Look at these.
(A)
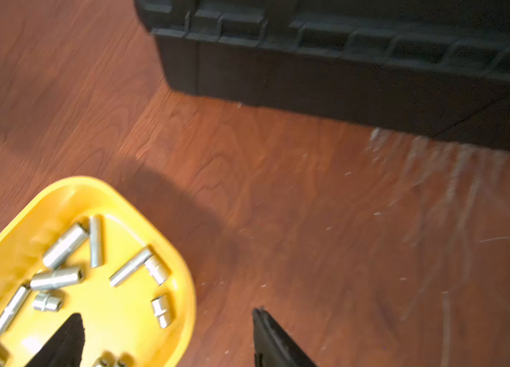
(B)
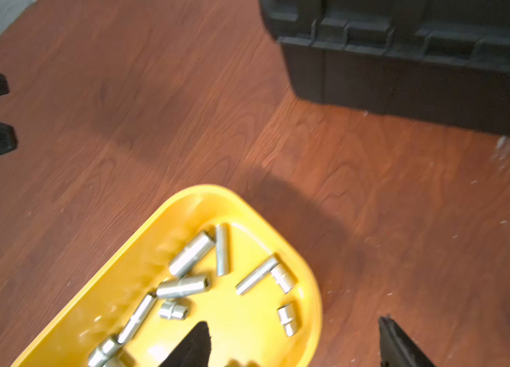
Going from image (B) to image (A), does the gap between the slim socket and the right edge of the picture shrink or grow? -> grow
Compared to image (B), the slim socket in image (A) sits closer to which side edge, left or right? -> left
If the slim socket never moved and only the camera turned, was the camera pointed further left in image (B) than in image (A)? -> yes
